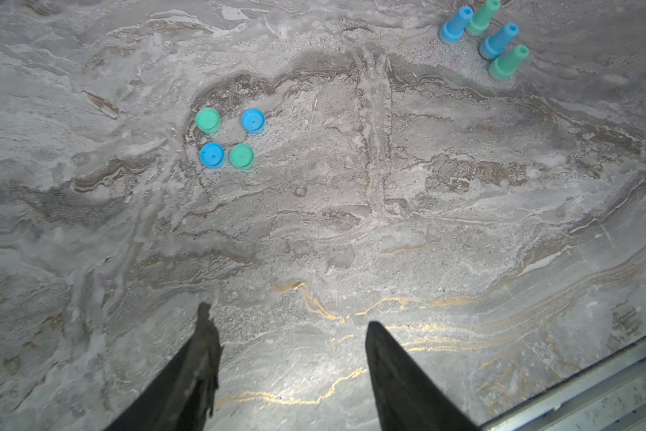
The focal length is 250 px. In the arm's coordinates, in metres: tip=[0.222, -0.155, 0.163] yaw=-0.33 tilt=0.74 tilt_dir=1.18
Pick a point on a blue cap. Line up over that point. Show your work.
Blue cap: pixel (212, 155)
Spot straight below the gripper: (283, 295)
Error right in the image ≈ -0.077 m
Error up in the image ≈ 0.132 m
Image right, in the arm's axes = (cos(yaw), sin(yaw)) = (cos(-0.33), sin(-0.33)) = (0.946, -0.324)
Image up, in the arm's axes = (-sin(yaw), cos(yaw)) = (0.324, 0.946)
Move = error right * image right + error up * image up = -0.077 * (0.946, -0.324) + 0.132 * (0.324, 0.946) = (-0.030, 0.150) m
Goal = tip + move = (0.222, -0.155) + (-0.030, 0.150) = (0.192, -0.005) m
Distance to move = sqrt((-0.030)^2 + 0.150^2) = 0.153 m
Already lined up (within 0.02 m)? 0.153 >= 0.02, so no
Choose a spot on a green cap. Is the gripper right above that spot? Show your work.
Green cap: pixel (242, 157)
Spot straight below the gripper: (283, 295)
Error right in the image ≈ -0.045 m
Error up in the image ≈ 0.131 m
Image right, in the arm's axes = (cos(yaw), sin(yaw)) = (cos(-0.33), sin(-0.33)) = (0.946, -0.324)
Image up, in the arm's axes = (-sin(yaw), cos(yaw)) = (0.324, 0.946)
Move = error right * image right + error up * image up = -0.045 * (0.946, -0.324) + 0.131 * (0.324, 0.946) = (0.000, 0.139) m
Goal = tip + move = (0.222, -0.155) + (0.000, 0.139) = (0.222, -0.016) m
Distance to move = sqrt(0.000^2 + 0.139^2) = 0.139 m
Lined up (within 0.02 m)? 0.139 >= 0.02, so no
